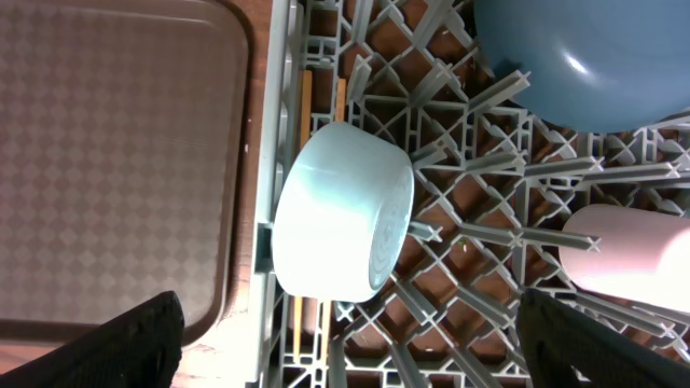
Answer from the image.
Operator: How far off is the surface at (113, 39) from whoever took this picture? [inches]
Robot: 11.9
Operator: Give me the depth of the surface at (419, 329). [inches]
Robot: 11.8
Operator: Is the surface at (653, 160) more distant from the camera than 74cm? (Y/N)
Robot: N.
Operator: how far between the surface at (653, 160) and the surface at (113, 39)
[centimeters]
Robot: 48.7
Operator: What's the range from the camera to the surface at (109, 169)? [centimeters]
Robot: 30.1
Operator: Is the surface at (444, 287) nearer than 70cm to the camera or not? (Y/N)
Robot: Y.
